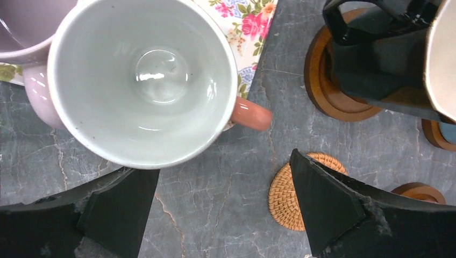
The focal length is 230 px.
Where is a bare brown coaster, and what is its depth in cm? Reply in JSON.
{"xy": [337, 106], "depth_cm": 23.6}
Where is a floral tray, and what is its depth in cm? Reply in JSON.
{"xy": [242, 16], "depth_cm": 20.3}
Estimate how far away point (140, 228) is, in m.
0.12
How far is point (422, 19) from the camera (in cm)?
11.6
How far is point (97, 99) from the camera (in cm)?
11.6
